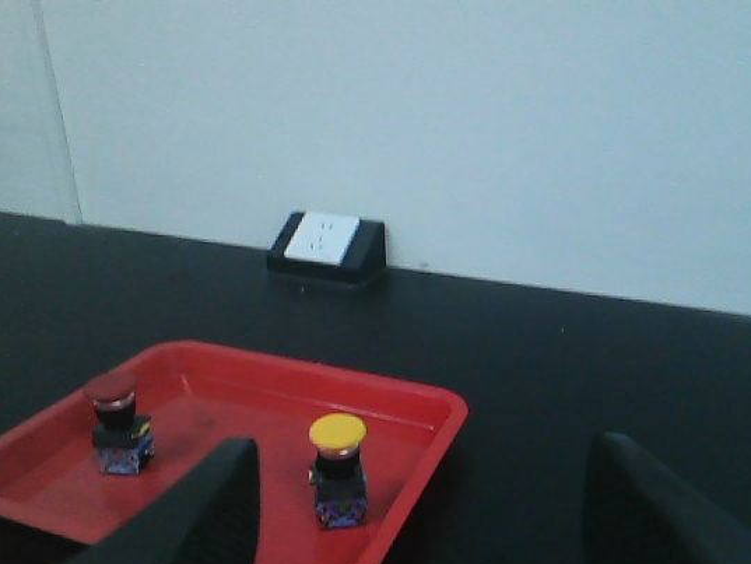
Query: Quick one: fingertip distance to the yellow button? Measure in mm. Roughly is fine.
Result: 361
